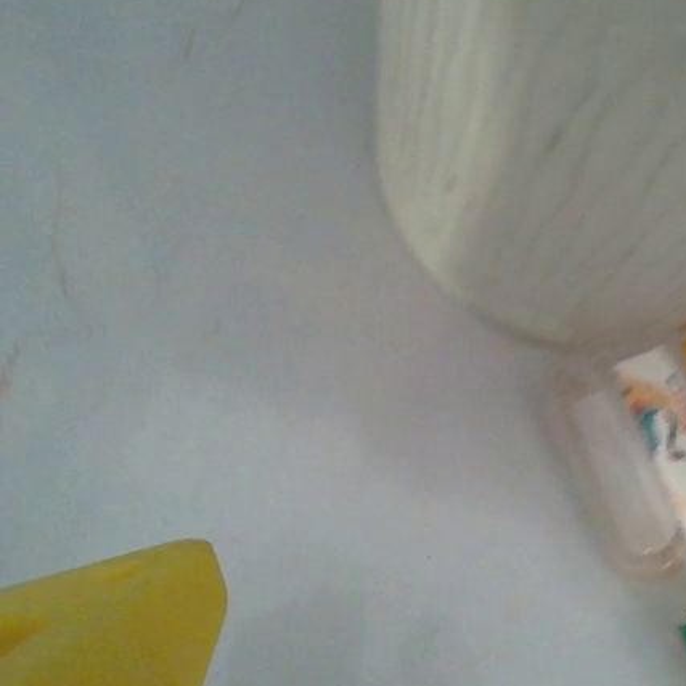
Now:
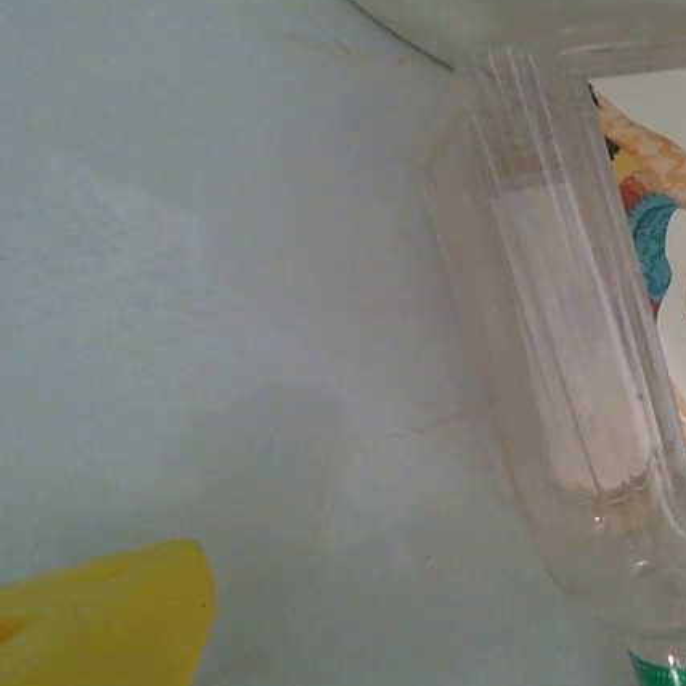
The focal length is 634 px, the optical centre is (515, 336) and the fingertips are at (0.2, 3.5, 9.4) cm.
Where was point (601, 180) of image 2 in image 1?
[623, 407]
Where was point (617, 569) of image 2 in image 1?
[660, 579]
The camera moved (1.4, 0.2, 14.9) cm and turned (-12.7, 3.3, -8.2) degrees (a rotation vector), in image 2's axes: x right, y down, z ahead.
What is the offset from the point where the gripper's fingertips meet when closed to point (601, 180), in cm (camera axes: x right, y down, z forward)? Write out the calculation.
Same point in image 1: (623, 407)
Lens distortion: small
Corrected for the turn = (623, 407) rotated by (12.7, -3.3, 8.2) degrees = (584, 278)
Parallax in y = 278 - 180 = 98 px
Pixels from centre = 278 - 336 = -58 px
Depth = (focal length · move down - pixels from centre · move ahead) / parallax = (634 · 0.2 - (-58) · 14.9) / 98 = (126.8 - (-864.2)) / 98 = 991 / 98 = 10.1 cm
Right of the camera = (x - centre x) · depth / focal length = (601 - 515) · 10.1 / 634 = 1.4 cm
Down from the camera = (y - centre y) · depth / focal length = (180 - 336) · 10.1 / 634 = -2.5 cm
From the fingertips = (right, down, depth) - fingertips = (1.4, -2.5, 10.1) - (0.2, 3.5, 9.4) = (1.2, -6.0, 0.7) cm
Between the fingers? no
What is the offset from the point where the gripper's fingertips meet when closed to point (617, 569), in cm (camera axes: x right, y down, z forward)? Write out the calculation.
Same point in image 1: (660, 579)
Lens distortion: small
Corrected for the turn = (660, 579) rotated by (12.7, -3.3, 8.2) degrees = (591, 441)
Parallax in y = 441 - 569 = -128 px
Pixels from centre = 441 - 336 = 105 px
Depth = (focal length · move down - pixels from centre · move ahead) / parallax = (634 · 0.2 - 105 · 14.9) / (-128) = (126.8 - 1564.5) / (-128) = -1437.7 / (-128) = 11.2 cm
Right of the camera = (x - centre x) · depth / focal length = (617 - 515) · 11.2 / 634 = 1.8 cm
Down from the camera = (y - centre y) · depth / focal length = (569 - 336) · 11.2 / 634 = 4.1 cm
From the fingertips = (right, down, depth) - fingertips = (1.8, 4.1, 11.2) - (0.2, 3.5, 9.4) = (1.6, 0.6, 1.8) cm
Between the fingers? maybe
